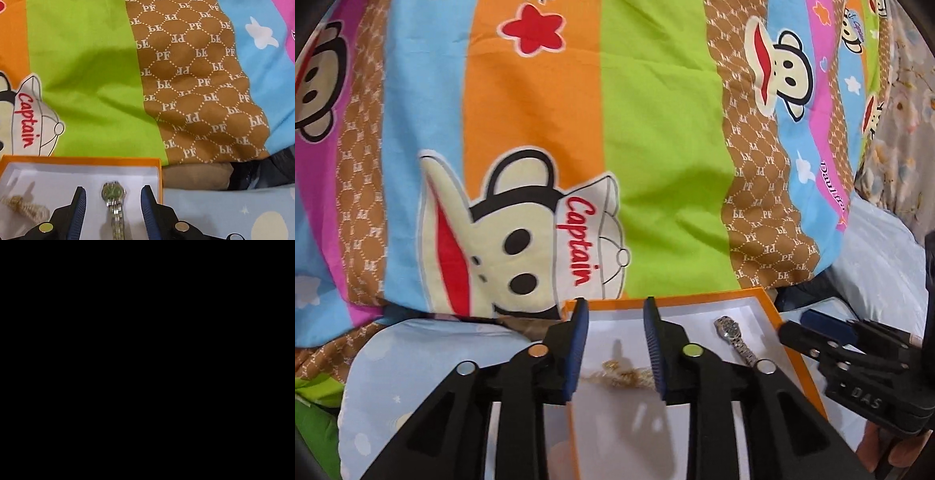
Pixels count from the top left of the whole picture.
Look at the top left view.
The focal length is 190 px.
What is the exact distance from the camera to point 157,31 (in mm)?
215

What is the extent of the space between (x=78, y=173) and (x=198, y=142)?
0.511 feet

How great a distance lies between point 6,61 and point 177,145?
0.908 ft

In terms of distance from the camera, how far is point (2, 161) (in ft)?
0.61

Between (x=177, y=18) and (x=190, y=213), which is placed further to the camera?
(x=177, y=18)

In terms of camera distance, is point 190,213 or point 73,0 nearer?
point 190,213

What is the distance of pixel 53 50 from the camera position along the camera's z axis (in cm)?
21.2

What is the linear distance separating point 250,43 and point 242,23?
33 millimetres

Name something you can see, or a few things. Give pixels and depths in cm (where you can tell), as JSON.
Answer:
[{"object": "silver watch", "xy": [117, 215], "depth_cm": 15.9}, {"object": "orange-rimmed box", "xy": [157, 182], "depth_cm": 18.4}, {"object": "strand", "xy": [25, 206]}]

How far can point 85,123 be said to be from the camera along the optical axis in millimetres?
248

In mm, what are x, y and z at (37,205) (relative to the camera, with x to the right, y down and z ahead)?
(-120, 94, 163)

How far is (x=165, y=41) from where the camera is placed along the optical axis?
0.22 meters

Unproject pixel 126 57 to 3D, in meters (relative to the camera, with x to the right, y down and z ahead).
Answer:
(-0.023, -0.077, 0.220)

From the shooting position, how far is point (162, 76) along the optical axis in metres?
0.24

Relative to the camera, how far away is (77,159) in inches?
7.42

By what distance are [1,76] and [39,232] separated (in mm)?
262

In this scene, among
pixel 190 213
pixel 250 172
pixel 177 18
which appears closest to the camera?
pixel 190 213

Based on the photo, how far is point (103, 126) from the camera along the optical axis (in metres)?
0.25
